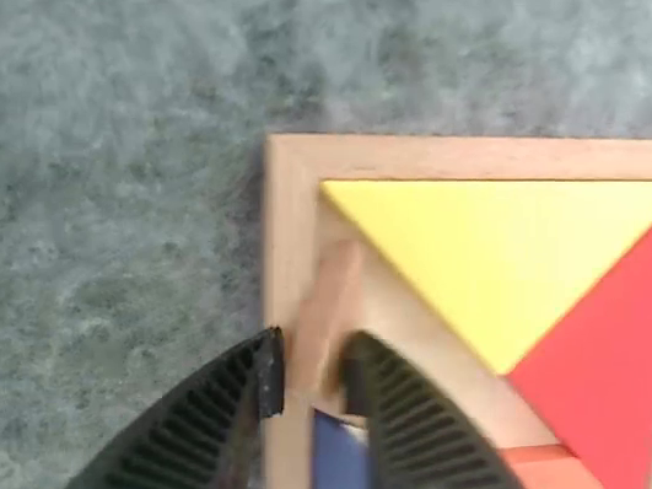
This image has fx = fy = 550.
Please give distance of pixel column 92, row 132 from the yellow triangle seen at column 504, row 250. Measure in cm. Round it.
Close to 10 cm.

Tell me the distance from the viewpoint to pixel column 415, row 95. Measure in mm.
Around 131 mm.

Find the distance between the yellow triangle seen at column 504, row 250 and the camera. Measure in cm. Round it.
Maybe 13 cm.

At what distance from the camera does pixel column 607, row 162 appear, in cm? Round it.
Depth: 14 cm.

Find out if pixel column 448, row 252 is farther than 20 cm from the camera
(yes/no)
no

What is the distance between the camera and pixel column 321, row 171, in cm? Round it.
It's 12 cm away.

